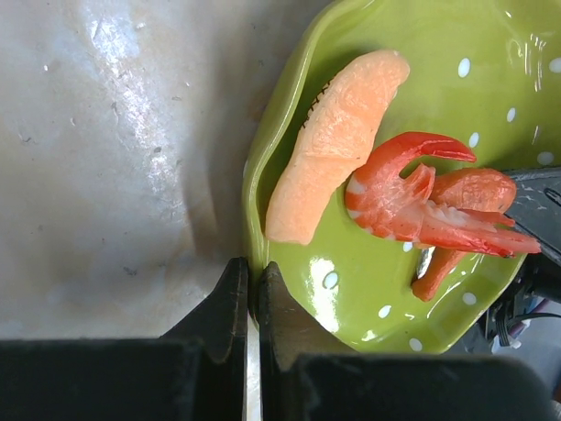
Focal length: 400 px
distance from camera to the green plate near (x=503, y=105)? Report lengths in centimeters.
The green plate near (x=503, y=105) sits about 19.5 cm away.

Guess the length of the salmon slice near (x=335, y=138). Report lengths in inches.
2.8 in or so.

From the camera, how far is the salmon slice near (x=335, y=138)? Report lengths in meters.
It's roughly 0.132 m from the lens.

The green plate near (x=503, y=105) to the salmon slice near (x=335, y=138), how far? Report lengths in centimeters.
I'd say 11.9 cm.

